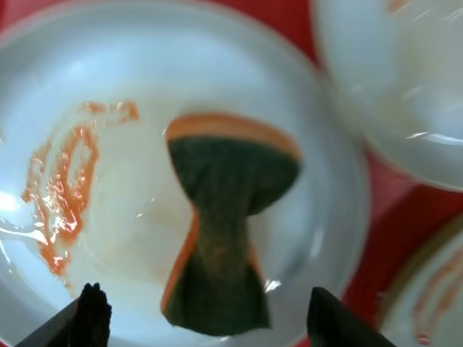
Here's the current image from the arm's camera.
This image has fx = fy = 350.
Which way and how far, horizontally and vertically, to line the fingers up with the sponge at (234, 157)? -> right by 0.010m; up by 0.027m
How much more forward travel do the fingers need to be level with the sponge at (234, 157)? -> 0.044m
